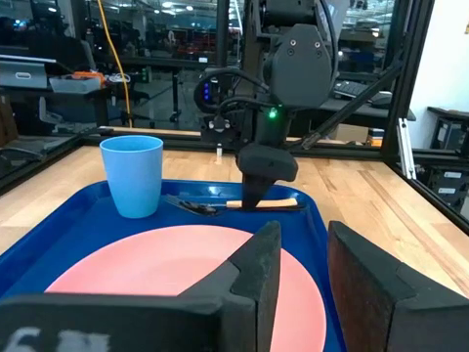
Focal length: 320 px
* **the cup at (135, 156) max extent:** 11.7 cm
